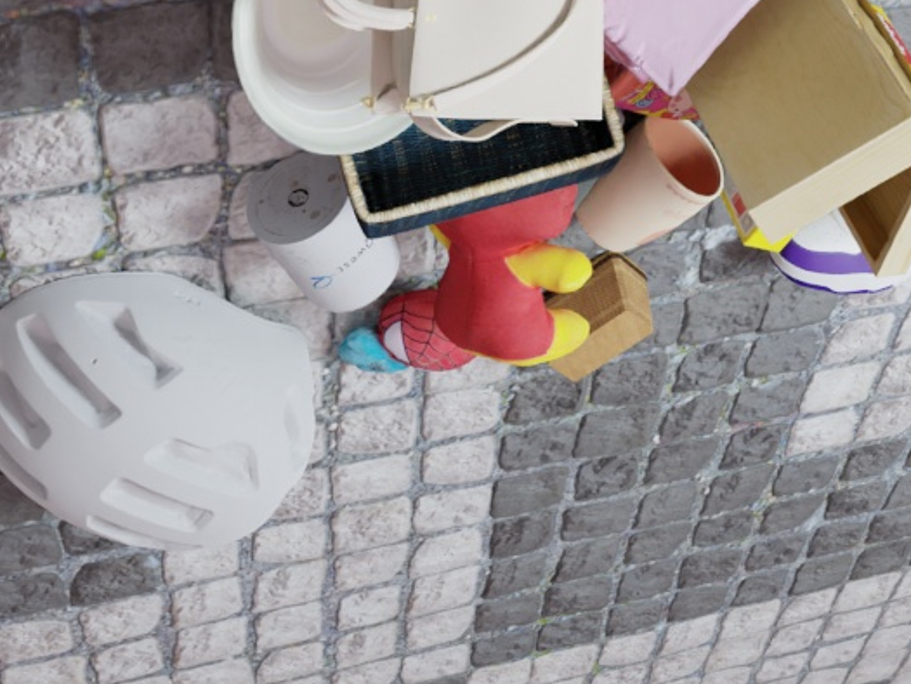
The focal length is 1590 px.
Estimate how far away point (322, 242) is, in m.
1.157
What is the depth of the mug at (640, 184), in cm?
128.6
